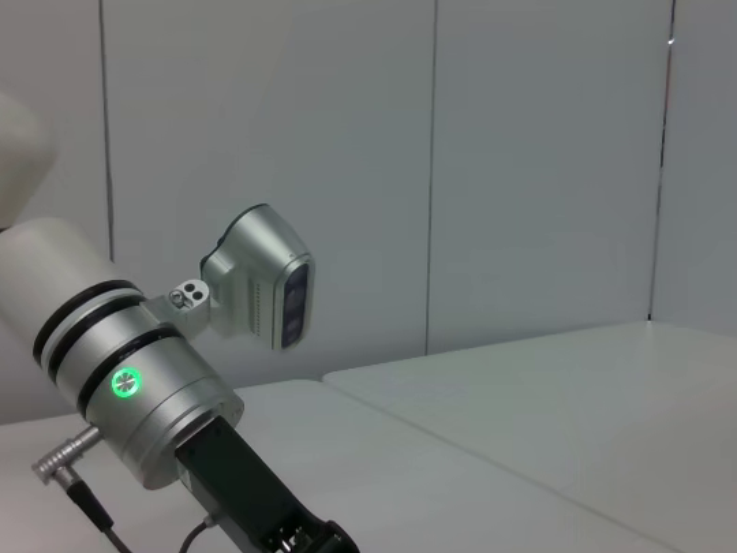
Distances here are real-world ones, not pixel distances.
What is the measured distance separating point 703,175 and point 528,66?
12.12 inches

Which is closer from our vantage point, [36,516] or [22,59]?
[36,516]

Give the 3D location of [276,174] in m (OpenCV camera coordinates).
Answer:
(-0.101, -0.112, 0.906)

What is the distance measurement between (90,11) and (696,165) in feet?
2.66

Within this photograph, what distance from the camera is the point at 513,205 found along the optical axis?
3.539 feet

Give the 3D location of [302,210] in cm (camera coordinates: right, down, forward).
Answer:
(-7.5, -7.4, 93.1)

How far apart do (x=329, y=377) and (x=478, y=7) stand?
0.47 meters

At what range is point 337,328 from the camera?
98.5 cm

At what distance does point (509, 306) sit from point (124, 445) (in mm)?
797

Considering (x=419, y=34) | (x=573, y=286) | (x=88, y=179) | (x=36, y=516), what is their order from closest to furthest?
1. (x=36, y=516)
2. (x=88, y=179)
3. (x=419, y=34)
4. (x=573, y=286)

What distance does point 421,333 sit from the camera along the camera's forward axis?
41.32 inches

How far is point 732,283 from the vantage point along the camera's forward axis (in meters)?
1.14

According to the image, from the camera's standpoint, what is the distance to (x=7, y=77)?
2.503 ft

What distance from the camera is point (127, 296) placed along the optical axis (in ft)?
1.31

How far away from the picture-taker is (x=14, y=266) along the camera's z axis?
1.278 ft

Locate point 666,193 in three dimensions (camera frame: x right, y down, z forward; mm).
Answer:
(432, -121, 1193)

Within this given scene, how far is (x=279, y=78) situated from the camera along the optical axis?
0.89m

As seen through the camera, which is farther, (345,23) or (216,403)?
(345,23)

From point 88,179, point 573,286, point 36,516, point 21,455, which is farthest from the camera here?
point 573,286

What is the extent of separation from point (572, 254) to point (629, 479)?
53.4cm

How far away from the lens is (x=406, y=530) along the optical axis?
0.57 meters

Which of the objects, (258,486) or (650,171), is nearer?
(258,486)

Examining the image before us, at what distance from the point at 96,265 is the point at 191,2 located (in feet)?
1.65
